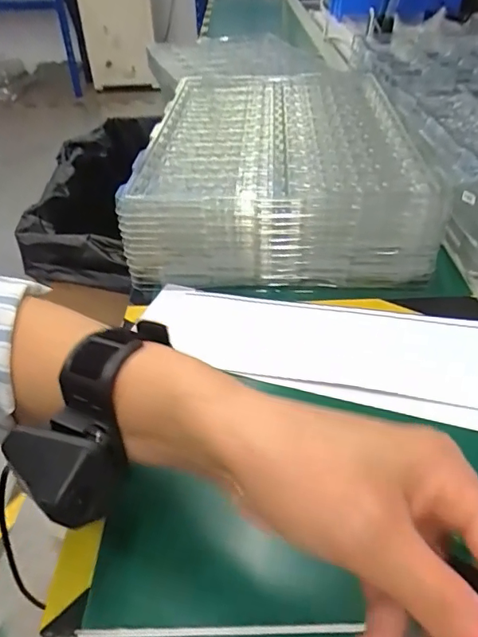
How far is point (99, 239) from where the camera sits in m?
0.754

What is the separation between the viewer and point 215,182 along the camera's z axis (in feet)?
1.393

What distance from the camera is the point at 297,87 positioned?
25.33 inches

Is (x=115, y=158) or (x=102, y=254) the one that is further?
(x=115, y=158)

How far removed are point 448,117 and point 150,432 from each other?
0.541 m

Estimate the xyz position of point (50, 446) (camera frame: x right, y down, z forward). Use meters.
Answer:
(-0.091, 0.062, 0.235)

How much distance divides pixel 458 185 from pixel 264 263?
18.2 cm

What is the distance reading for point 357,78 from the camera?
24.63 inches

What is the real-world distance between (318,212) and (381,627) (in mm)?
285

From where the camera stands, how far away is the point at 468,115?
0.576m

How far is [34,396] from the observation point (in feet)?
0.837

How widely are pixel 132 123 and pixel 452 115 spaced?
0.827m

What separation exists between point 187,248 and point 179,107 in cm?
27.1

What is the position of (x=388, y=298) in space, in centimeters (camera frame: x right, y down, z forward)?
(12.8, -1.7, 41.9)

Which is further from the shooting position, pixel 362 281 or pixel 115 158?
pixel 115 158

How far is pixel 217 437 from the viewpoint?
17.8 centimetres

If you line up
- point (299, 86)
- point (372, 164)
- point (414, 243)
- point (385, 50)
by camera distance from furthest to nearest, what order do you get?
point (385, 50), point (299, 86), point (372, 164), point (414, 243)

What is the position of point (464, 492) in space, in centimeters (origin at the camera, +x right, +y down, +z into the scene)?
(7.3, 5.7, 15.8)

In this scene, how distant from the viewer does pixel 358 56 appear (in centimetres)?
82.6

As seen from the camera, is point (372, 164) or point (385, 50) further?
point (385, 50)

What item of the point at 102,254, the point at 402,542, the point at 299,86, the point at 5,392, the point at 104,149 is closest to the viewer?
the point at 402,542

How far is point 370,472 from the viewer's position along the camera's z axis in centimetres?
16.2

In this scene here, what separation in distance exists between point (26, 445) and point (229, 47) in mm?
1162
